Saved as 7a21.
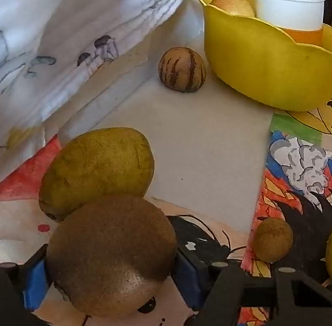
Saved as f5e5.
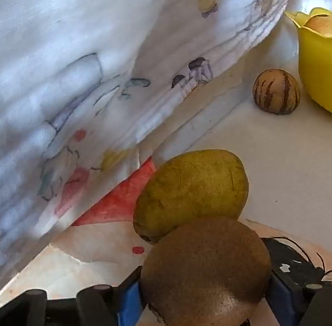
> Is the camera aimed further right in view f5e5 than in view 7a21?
No
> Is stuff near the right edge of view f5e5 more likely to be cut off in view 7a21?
No
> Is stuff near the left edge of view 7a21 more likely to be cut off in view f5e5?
No
